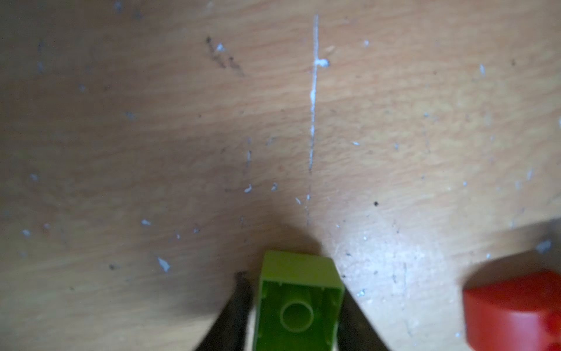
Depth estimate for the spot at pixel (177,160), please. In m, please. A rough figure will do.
~0.09 meters.
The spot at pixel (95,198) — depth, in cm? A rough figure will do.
~9 centimeters.
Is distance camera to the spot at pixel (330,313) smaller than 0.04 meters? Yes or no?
No.
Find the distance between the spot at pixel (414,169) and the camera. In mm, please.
~92 millimeters.
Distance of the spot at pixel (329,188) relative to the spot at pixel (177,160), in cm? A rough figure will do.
~7 centimeters.
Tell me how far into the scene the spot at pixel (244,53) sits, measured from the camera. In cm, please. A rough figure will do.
~8 centimeters.
